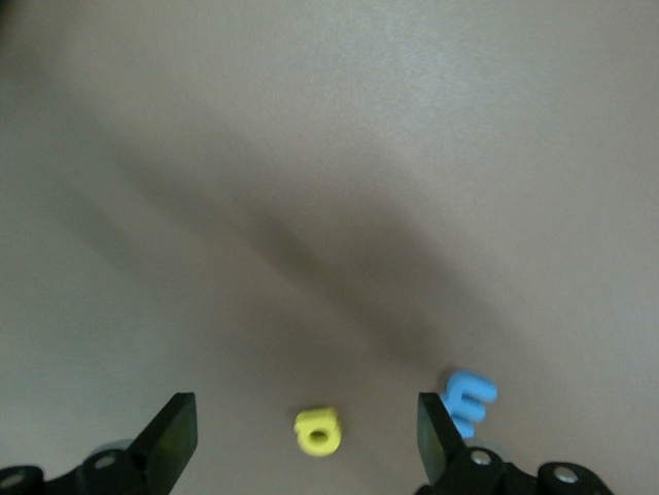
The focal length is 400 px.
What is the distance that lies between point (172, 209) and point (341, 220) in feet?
0.289

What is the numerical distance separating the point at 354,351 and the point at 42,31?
221mm

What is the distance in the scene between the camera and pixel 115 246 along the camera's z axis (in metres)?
0.215

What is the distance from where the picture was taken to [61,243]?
0.715 feet

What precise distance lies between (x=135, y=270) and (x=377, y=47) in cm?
16.9

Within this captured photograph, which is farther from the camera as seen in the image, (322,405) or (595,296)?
(322,405)

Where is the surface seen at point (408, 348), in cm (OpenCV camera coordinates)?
(4.1, 5.2, 21.6)

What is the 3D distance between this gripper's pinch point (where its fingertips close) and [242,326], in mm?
73

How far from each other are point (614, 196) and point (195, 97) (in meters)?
0.204

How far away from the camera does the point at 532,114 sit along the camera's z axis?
18.0cm

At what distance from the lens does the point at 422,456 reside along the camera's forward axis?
14.2 centimetres

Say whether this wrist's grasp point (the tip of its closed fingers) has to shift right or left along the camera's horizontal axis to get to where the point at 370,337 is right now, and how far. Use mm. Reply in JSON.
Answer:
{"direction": "right", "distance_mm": 31}

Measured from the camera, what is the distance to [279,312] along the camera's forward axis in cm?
21.7

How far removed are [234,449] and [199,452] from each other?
0.023 m

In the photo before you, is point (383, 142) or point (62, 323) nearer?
point (383, 142)

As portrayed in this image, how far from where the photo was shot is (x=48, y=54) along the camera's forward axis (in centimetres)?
19.1

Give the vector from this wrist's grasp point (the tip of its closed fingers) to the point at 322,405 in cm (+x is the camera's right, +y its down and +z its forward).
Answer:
(0.5, 2.7, 6.7)

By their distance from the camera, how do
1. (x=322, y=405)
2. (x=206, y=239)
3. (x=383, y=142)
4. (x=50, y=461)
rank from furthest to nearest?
(x=50, y=461), (x=322, y=405), (x=206, y=239), (x=383, y=142)

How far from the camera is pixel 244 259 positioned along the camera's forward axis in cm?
21.1

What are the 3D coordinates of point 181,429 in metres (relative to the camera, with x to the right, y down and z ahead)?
(-0.052, 0.062, 0.138)

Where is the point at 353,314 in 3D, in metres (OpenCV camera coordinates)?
(0.011, 0.033, 0.214)

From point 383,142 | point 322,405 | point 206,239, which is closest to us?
point 383,142

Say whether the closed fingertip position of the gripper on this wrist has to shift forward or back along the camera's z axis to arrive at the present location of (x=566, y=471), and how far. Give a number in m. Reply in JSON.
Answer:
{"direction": "back", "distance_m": 0.068}

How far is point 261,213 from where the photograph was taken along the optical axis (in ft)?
0.667

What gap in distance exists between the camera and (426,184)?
0.631ft

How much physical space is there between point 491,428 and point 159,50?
26.3 cm

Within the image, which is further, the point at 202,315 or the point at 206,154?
the point at 202,315
